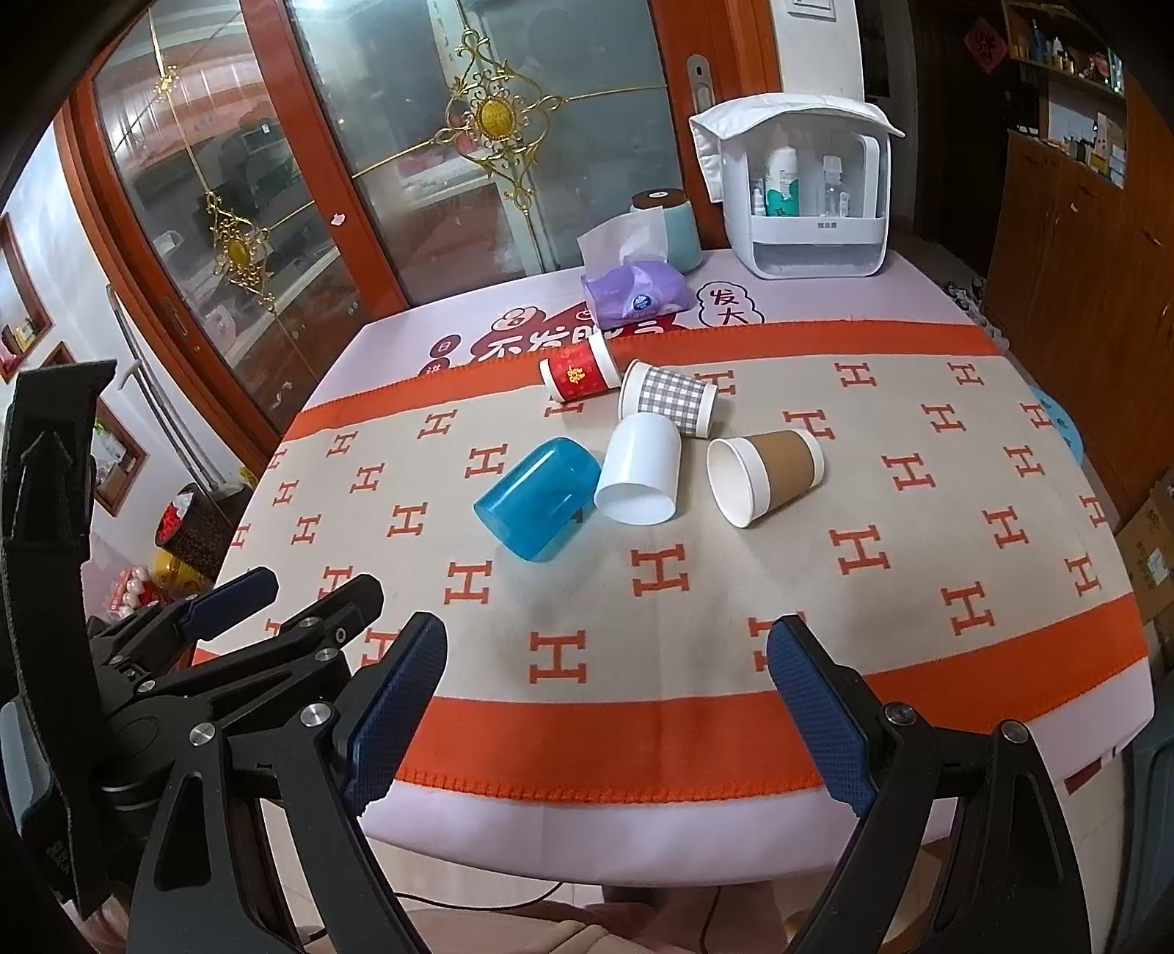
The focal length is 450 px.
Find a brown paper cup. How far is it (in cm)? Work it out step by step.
Position in the image: (760, 472)
Edges: (762, 434), (771, 510)
Size in the image = √((771 - 762)² + (510 - 434)²) = 77 px
Physical size ≈ 6.2 cm
Distance = focal length · physical size / size in the image = 450 · 6.2 / 77 = 36.2 cm
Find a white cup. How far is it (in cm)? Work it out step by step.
Position in the image: (642, 461)
Edges: (632, 524), (643, 412)
Size in the image = √((643 - 632)² + (524 - 412)²) = 113 px
Physical size ≈ 10.3 cm
Distance = focal length · physical size / size in the image = 450 · 10.3 / 113 = 41.0 cm
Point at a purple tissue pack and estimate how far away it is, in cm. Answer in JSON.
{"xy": [633, 293], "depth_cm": 57.6}
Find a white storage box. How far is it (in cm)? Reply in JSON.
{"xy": [731, 133], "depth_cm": 42.7}
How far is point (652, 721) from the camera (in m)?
0.301
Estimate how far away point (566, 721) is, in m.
0.312
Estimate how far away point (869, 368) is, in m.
0.471
